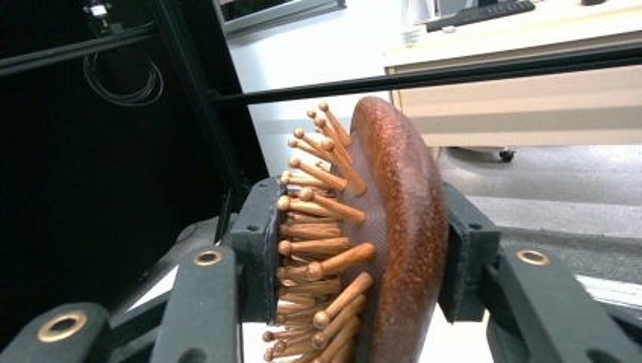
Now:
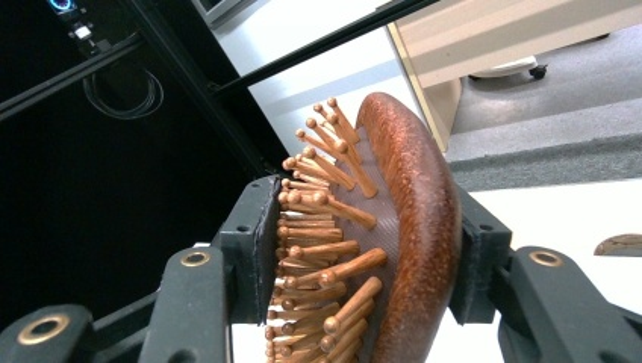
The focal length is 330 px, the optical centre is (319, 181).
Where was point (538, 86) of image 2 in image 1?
[504, 169]
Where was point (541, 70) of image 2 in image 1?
[509, 155]
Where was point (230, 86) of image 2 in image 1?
[231, 99]
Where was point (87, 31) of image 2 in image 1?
[103, 10]
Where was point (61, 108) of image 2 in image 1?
[54, 78]
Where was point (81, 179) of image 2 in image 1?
[54, 153]
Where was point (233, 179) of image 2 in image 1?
[208, 185]
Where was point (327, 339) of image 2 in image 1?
moved
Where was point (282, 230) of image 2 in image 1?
moved
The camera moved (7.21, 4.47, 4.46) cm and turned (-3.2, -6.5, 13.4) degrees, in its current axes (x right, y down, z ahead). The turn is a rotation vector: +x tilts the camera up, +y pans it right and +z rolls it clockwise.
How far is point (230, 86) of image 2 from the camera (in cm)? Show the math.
Same point in image 1: (231, 99)
Lens distortion: small
Corrected for the turn = (231, 99) rotated by (3.2, 6.5, -13.4) degrees = (251, 100)
Shift in x = 251 - 230 = 21 px
Pixels from centre = 251 - 319 = -68 px
Depth = (focal length * move right - pixels from centre * move ahead) / shift = (330 * 7.21 - (-68) * 4.46) / 21 = (2379.3 - (-303.28)) / 21 = 2682.58 / 21 = 127.7 cm
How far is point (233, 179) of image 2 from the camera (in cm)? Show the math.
Same point in image 1: (208, 185)
Lens distortion: small
Corrected for the turn = (208, 185) rotated by (3.2, 6.5, -13.4) degrees = (250, 187)
Shift in x = 250 - 233 = 17 px
Pixels from centre = 250 - 319 = -69 px
Depth = (focal length * move right - pixels from centre * move ahead) / shift = (330 * 7.21 - (-69) * 4.46) / 17 = (2379.3 - (-307.74)) / 17 = 2687.04 / 17 = 158.1 cm
